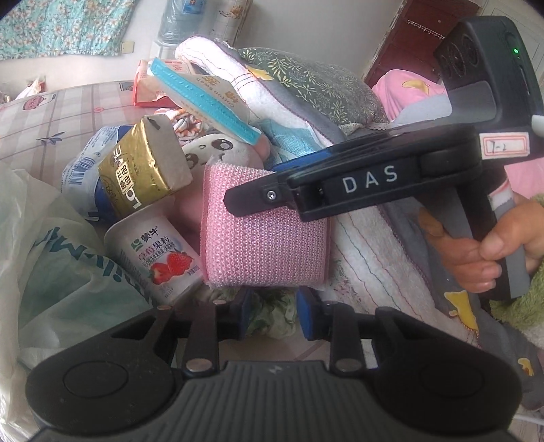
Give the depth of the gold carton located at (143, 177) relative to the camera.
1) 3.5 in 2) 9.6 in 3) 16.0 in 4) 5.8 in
4
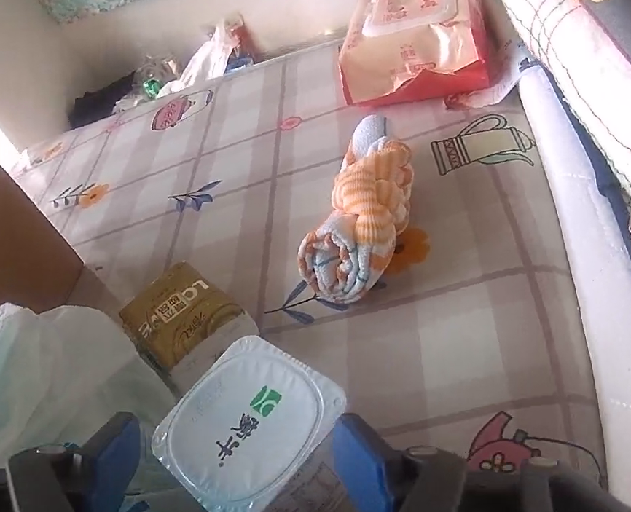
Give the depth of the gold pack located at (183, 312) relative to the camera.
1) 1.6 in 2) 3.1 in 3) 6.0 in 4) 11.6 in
4
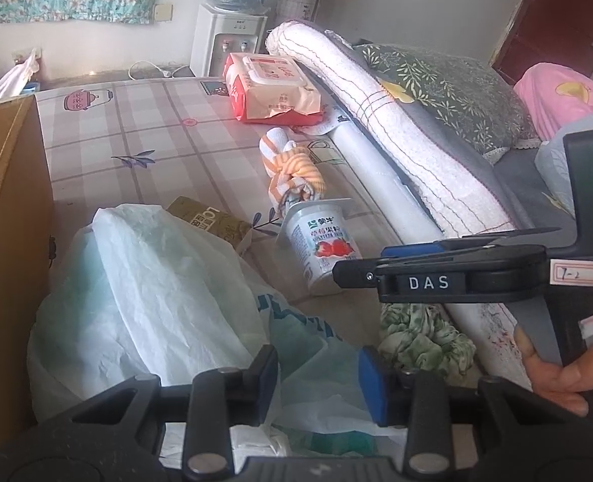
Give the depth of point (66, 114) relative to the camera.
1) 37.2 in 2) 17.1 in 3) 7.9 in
2
